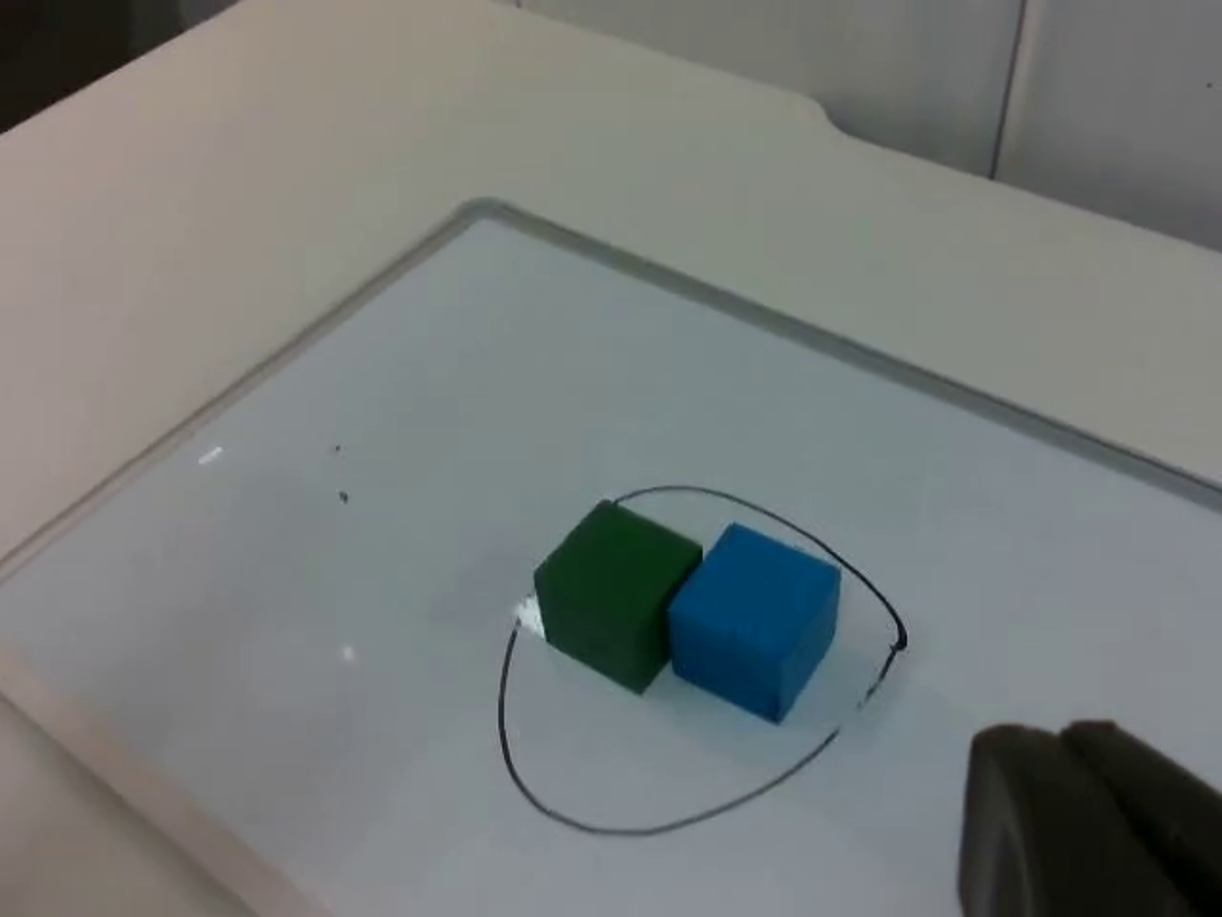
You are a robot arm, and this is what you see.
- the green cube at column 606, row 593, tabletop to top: 55 mm
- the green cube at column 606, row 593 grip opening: 54 mm
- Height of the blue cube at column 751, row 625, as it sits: 56 mm
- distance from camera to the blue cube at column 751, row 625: 434 mm
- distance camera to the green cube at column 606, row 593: 450 mm
